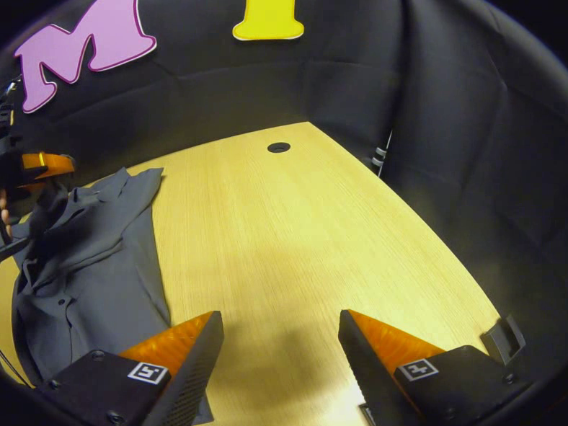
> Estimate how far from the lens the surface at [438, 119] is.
47.4 cm
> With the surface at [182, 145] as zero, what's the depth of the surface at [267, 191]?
-14.9 cm
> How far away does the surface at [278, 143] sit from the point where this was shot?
54.9 cm
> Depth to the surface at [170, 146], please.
53.6 cm
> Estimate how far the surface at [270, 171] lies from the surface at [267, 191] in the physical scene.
7.2 cm
